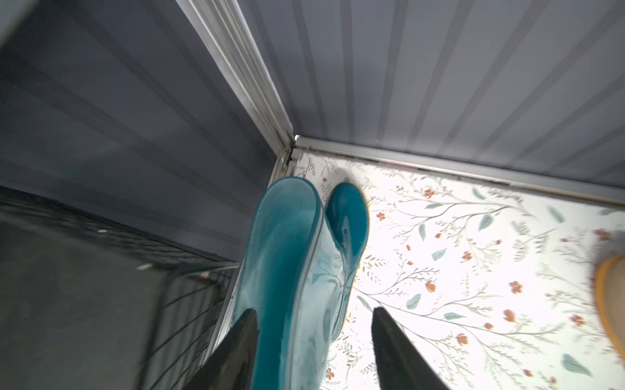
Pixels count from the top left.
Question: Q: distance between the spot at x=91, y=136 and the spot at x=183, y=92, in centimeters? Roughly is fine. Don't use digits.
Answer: ten centimetres

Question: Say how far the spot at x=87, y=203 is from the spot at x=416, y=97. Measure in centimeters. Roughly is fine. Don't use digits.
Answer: thirty-nine centimetres

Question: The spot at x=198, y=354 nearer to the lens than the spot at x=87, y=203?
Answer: yes

